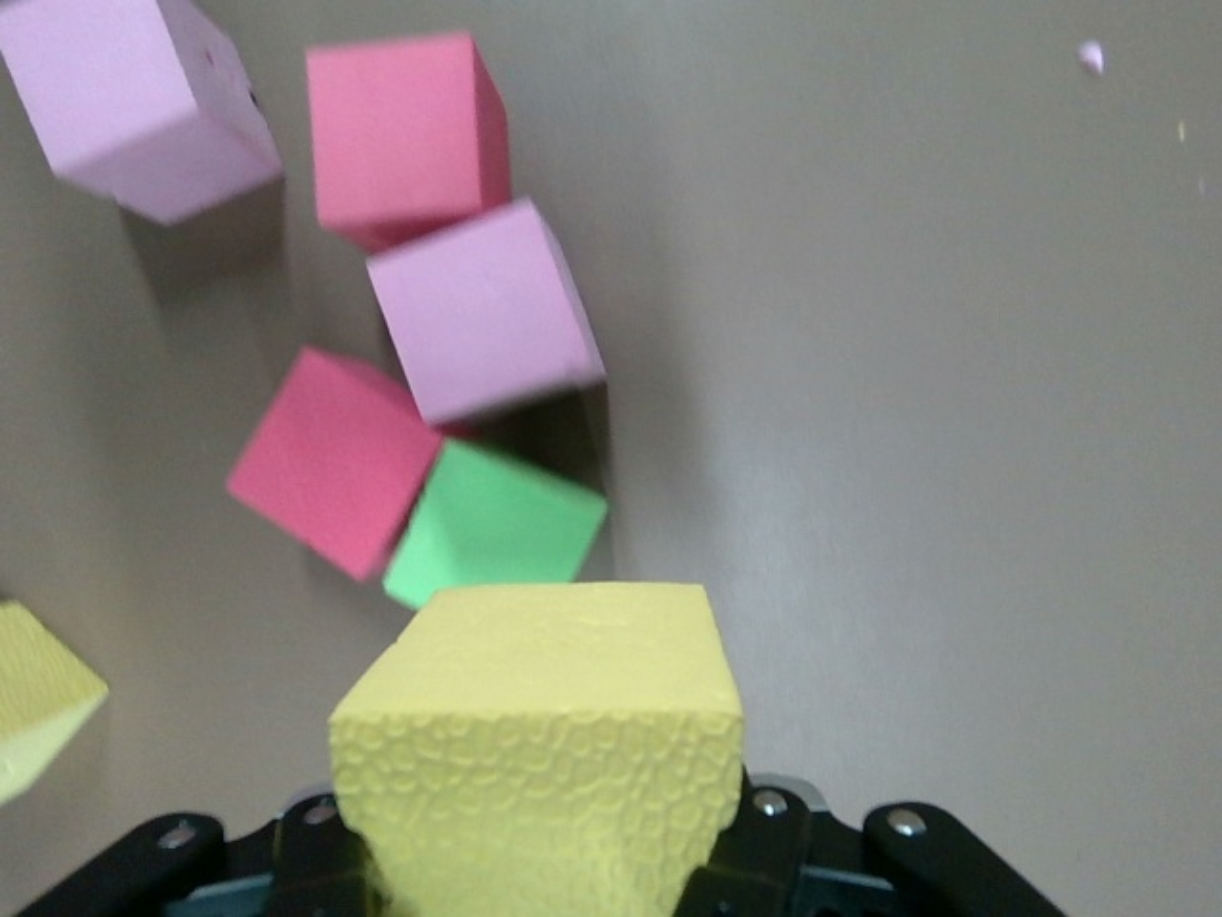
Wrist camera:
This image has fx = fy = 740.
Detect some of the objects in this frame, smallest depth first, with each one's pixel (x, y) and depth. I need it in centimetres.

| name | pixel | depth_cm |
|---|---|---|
| pink foam block | [484, 316] | 25.1 |
| pink foam block | [409, 134] | 25.2 |
| green foam block | [482, 516] | 25.3 |
| pink foam block | [342, 453] | 25.5 |
| pink foam block | [146, 106] | 25.6 |

